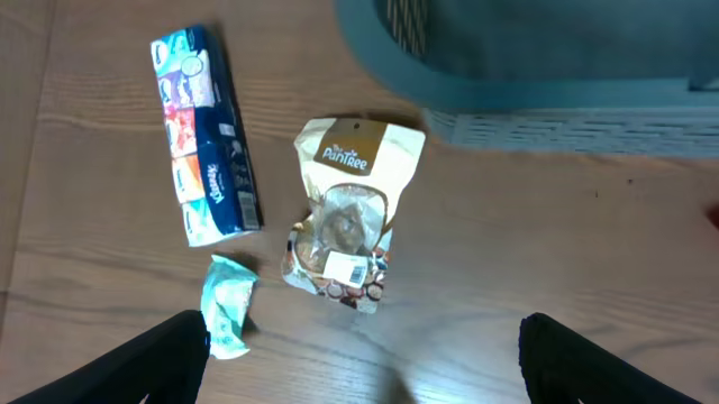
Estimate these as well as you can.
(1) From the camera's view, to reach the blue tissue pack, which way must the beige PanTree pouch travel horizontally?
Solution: left
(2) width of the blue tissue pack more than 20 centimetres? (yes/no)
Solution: no
